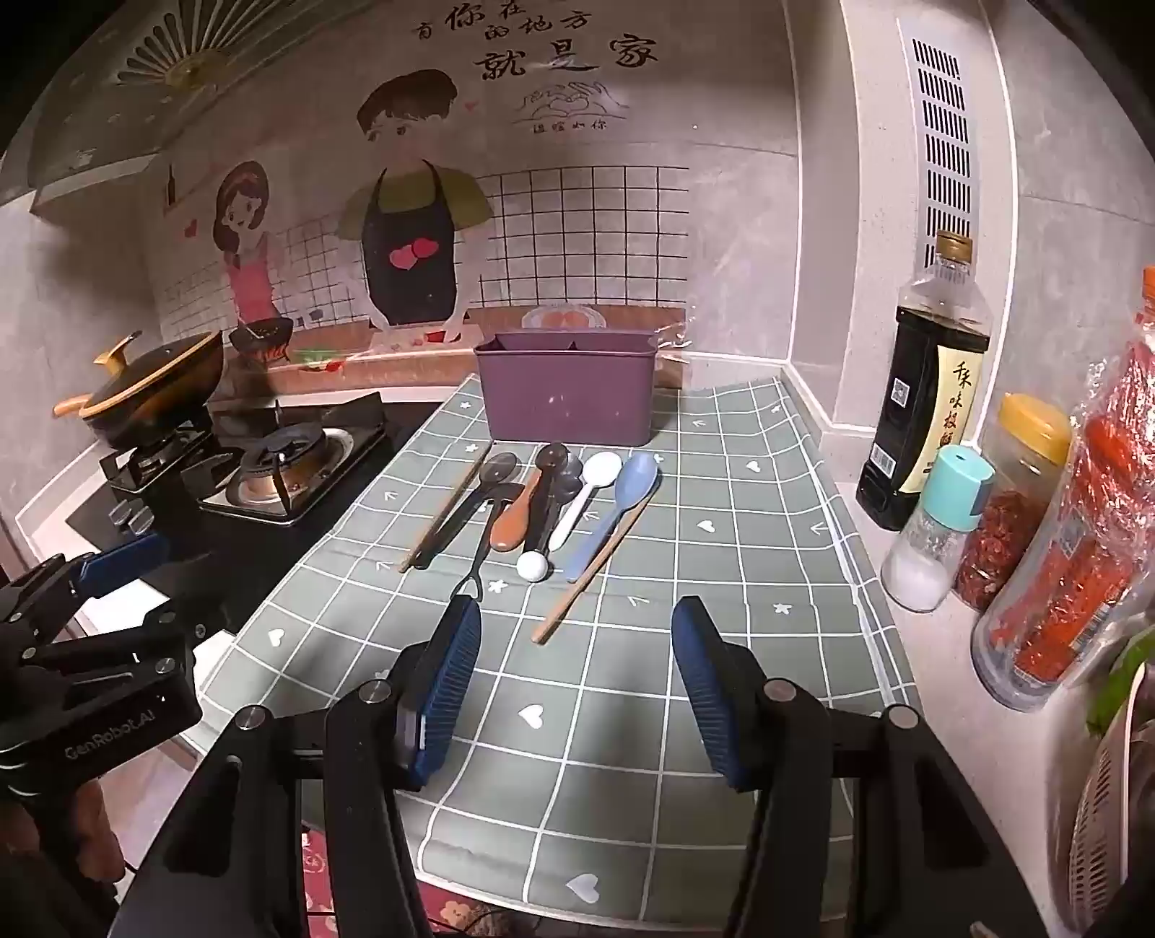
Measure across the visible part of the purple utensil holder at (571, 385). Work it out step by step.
Physical size ≈ 18.1 cm
Edge pixels: (480, 380), (652, 389)
Size in the image = √((652 - 480)² + (389 - 380)²) = 172 px
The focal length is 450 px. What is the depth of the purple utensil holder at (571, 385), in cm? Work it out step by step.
Depth = focal length · physical size / size in the image = 450 · 18.1 / 172 = 47.4 cm
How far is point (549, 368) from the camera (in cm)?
43.5
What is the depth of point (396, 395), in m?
0.646
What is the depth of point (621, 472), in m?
0.411
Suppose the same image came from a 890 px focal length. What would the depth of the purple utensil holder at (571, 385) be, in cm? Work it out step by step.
Depth = focal length · physical size / size in the image = 890 · 18.1 / 172 = 93.7 cm
